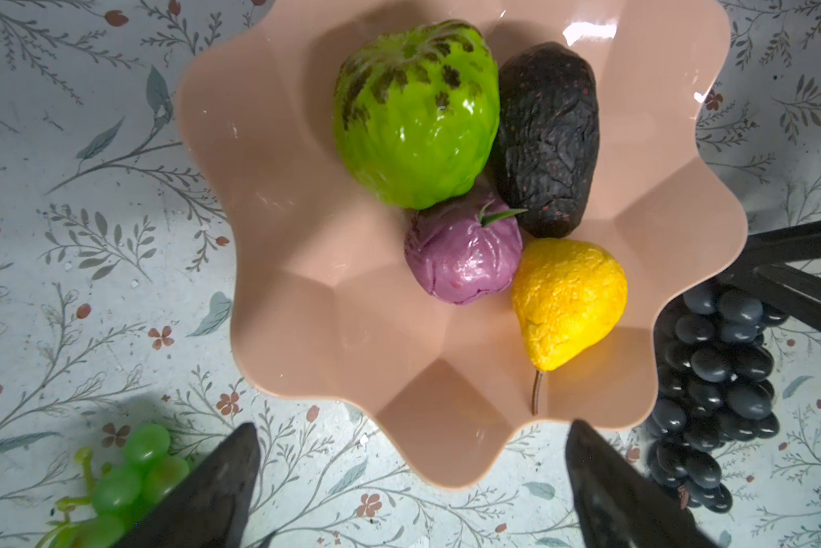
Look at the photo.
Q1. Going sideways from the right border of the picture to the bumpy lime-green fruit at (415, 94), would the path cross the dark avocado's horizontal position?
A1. yes

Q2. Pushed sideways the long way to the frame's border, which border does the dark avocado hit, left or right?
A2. left

